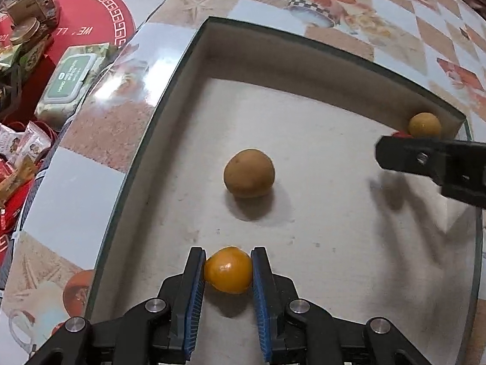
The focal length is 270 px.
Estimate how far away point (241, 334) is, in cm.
12.0
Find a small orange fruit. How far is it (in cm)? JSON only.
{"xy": [228, 270], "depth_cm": 10.5}
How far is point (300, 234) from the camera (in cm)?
13.7
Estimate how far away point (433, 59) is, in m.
0.199
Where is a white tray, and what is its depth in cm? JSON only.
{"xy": [312, 78], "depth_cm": 16.8}
